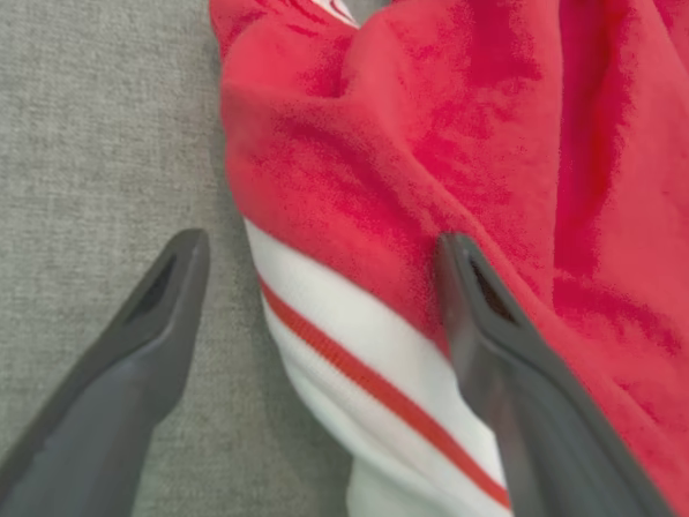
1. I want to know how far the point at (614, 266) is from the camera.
About 0.157m
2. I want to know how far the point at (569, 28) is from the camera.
About 0.195m
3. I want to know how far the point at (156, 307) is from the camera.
About 0.087m
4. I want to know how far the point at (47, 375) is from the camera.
About 0.103m
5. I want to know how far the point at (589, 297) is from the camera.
About 0.155m
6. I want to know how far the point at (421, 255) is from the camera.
About 0.108m
